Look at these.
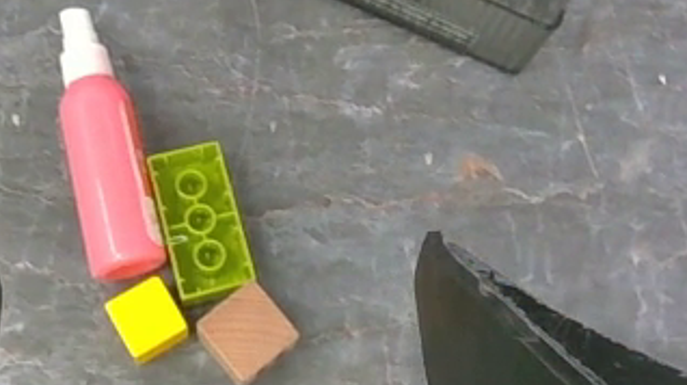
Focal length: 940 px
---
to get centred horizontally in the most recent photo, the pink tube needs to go right.
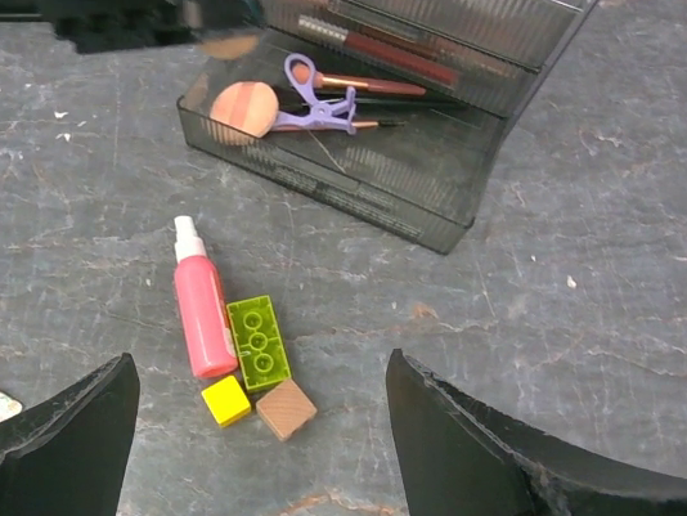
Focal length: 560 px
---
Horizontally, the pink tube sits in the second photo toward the left.
